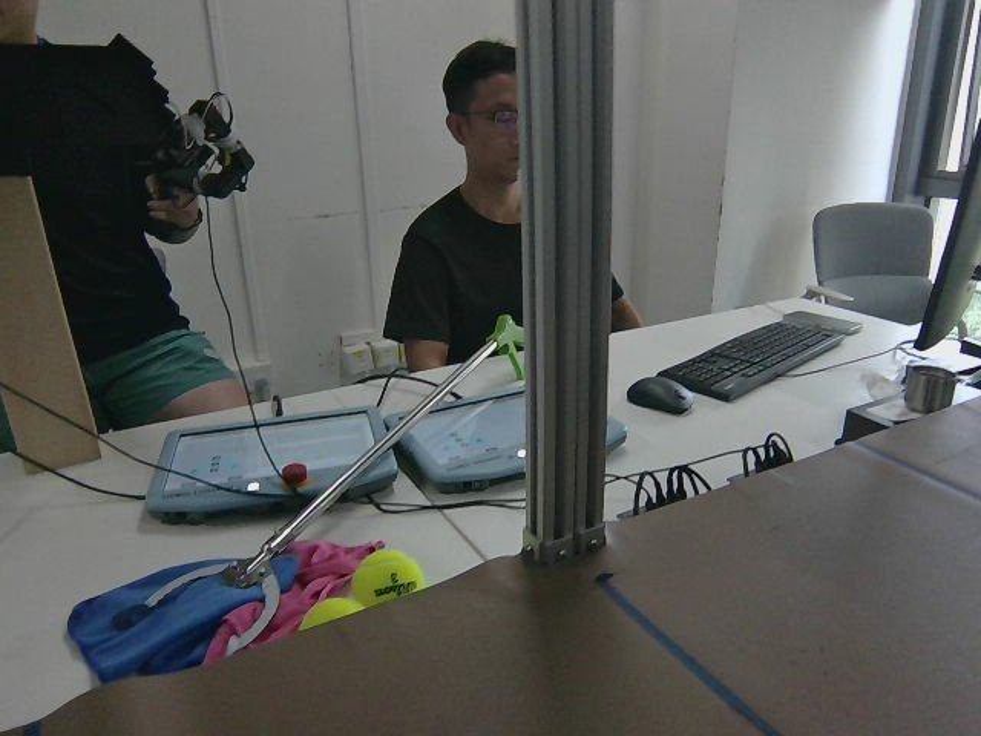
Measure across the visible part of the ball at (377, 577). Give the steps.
Physical size ≈ 6.3 cm
Edges: (351, 586), (417, 564)
Apparent size = √((417 - 351)² + (586 - 564)²) = 70 px
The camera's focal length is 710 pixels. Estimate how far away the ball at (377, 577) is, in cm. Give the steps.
Distance from the camera = focal length × physical size / apparent size = 710 × 6.3 / 70 = 63.9 cm
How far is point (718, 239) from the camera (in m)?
2.33
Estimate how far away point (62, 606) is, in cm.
70.7
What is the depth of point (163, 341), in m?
1.30
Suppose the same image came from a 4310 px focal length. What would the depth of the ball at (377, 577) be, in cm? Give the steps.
Distance from the camera = focal length × physical size / apparent size = 4310 × 6.3 / 70 = 387.9 cm
